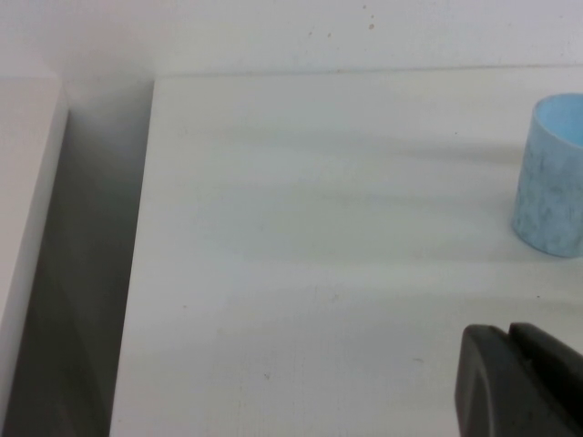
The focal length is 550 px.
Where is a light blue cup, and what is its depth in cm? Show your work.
Location: (550, 177)
Opposite edges: (547, 97), (547, 253)
Size in pixels = 253 - 97 = 156 px
Physical size ~ 10.2 cm
Depth = focal length * physical size / size in pixels = 550 * 10.2 / 156 = 36.0 cm
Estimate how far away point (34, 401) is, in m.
0.892
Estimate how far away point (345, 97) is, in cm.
55.3
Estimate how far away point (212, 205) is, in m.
0.408
